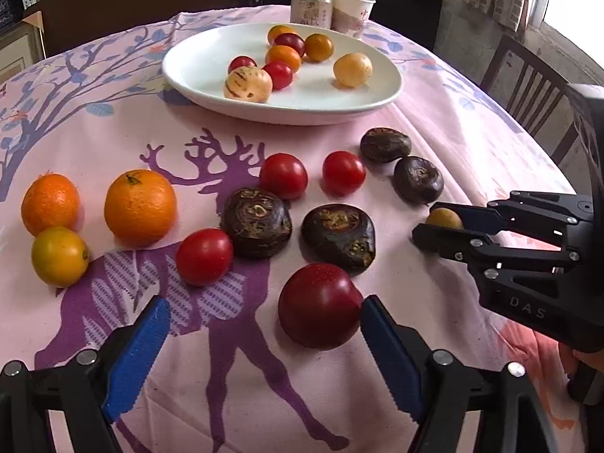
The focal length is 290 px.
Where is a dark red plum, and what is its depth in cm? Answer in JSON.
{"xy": [319, 306], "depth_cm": 11.1}
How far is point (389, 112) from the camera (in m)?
0.26
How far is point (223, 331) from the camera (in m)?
0.14
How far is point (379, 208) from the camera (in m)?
0.19
